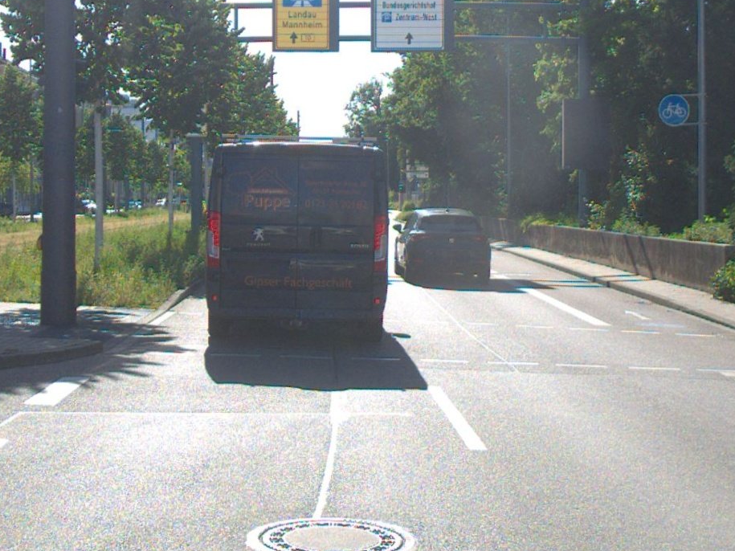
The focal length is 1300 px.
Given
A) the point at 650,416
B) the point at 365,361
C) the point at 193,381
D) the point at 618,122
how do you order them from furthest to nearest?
the point at 618,122, the point at 365,361, the point at 193,381, the point at 650,416

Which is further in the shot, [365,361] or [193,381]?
[365,361]

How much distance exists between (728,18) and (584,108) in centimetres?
1000

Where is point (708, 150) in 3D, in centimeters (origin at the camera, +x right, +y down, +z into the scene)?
(738, -259, 2826)

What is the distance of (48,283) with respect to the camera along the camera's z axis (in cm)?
1935

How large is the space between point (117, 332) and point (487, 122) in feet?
159

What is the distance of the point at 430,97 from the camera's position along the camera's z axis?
69112mm

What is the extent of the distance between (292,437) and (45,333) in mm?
6739

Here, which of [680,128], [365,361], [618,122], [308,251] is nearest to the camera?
[365,361]

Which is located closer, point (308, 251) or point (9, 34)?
point (308, 251)

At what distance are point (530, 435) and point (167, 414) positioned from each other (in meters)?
2.60

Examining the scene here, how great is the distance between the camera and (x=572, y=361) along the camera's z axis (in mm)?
13505

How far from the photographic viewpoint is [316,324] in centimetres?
1400

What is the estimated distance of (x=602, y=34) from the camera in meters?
34.7

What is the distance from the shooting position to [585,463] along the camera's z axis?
8018 millimetres

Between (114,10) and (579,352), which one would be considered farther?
(114,10)

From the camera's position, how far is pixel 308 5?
36.1m

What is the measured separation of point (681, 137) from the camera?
29696mm

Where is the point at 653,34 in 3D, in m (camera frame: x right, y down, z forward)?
(6.48, -5.21, 29.45)

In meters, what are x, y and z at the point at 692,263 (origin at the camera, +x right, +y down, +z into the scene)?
(6.02, -0.23, 24.33)

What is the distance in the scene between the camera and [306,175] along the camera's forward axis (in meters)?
13.8

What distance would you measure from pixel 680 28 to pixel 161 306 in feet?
49.6

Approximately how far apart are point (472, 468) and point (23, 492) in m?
2.64
